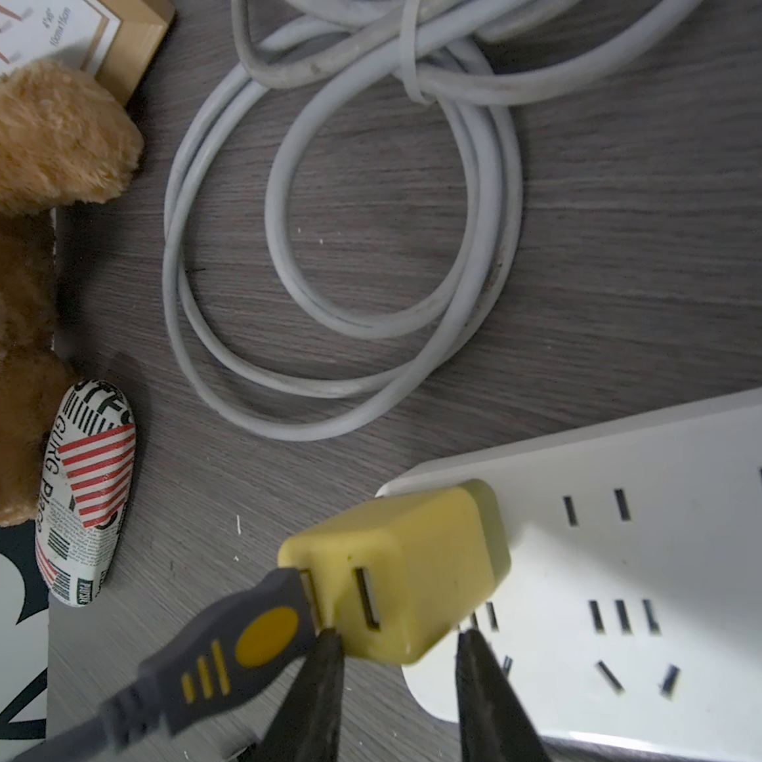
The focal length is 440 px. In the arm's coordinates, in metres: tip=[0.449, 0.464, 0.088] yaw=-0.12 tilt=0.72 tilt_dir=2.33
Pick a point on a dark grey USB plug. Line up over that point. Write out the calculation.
Dark grey USB plug: pixel (224, 655)
Where the gripper would land: (411, 649)
Error right in the picture ≈ -0.021 m
Error up in the picture ≈ 0.007 m
Picture right, in the arm's axes = (cos(yaw), sin(yaw)) = (cos(-0.12), sin(-0.12)) = (0.993, -0.120)
Picture up, in the arm's axes = (-sin(yaw), cos(yaw)) = (0.120, 0.993)
Move = error right × picture right + error up × picture up = -0.021 × (0.993, -0.120) + 0.007 × (0.120, 0.993) = (-0.020, 0.009) m
New position = tip + move = (0.449, 0.464) + (-0.020, 0.009) = (0.429, 0.473) m
Length of the move = √((-0.020)² + 0.009²) = 0.022 m
Lined up to begin with (within 0.02 m)? 0.022 ≥ 0.02, so no
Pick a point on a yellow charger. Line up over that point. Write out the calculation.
Yellow charger: pixel (401, 566)
Where the gripper would land: (411, 649)
Error right in the picture ≈ 0.003 m
Error up in the picture ≈ 0.019 m
Picture right, in the arm's axes = (cos(yaw), sin(yaw)) = (cos(-0.12), sin(-0.12)) = (0.993, -0.120)
Picture up, in the arm's axes = (-sin(yaw), cos(yaw)) = (0.120, 0.993)
Move = error right × picture right + error up × picture up = 0.003 × (0.993, -0.120) + 0.019 × (0.120, 0.993) = (0.005, 0.019) m
New position = tip + move = (0.449, 0.464) + (0.005, 0.019) = (0.454, 0.483) m
Length of the move = √(0.005² + 0.019²) = 0.01965 m
Lined up to begin with (within 0.02 m)? 0.01965 < 0.02, so yes
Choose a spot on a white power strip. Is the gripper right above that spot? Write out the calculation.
White power strip: pixel (757, 545)
Where the gripper would land: (411, 649)
Error right in the picture ≈ 0.062 m
Error up in the picture ≈ 0.023 m
Picture right, in the arm's axes = (cos(yaw), sin(yaw)) = (cos(-0.12), sin(-0.12)) = (0.993, -0.120)
Picture up, in the arm's axes = (-sin(yaw), cos(yaw)) = (0.120, 0.993)
Move = error right × picture right + error up × picture up = 0.062 × (0.993, -0.120) + 0.023 × (0.120, 0.993) = (0.064, 0.015) m
New position = tip + move = (0.449, 0.464) + (0.064, 0.015) = (0.513, 0.479) m
Length of the move = √(0.064² + 0.015²) = 0.066 m
Lined up (within 0.02 m)? 0.066 ≥ 0.02, so no
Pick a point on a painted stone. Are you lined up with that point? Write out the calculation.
Painted stone: pixel (88, 491)
Where the gripper would land: (411, 649)
Error right in the picture ≈ -0.260 m
Error up in the picture ≈ -0.010 m (measured parallel to the ground, though from here the point appears above the landing spot)
Picture right, in the arm's axes = (cos(yaw), sin(yaw)) = (cos(-0.12), sin(-0.12)) = (0.993, -0.120)
Picture up, in the arm's axes = (-sin(yaw), cos(yaw)) = (0.120, 0.993)
Move = error right × picture right + error up × picture up = -0.260 × (0.993, -0.120) + (-0.010) × (0.120, 0.993) = (-0.259, 0.021) m
New position = tip + move = (0.449, 0.464) + (-0.259, 0.021) = (0.190, 0.485) m
Length of the move = √((-0.259)² + 0.021²) = 0.260 m
Lined up (within 0.02 m)? 0.260 ≥ 0.02, so no
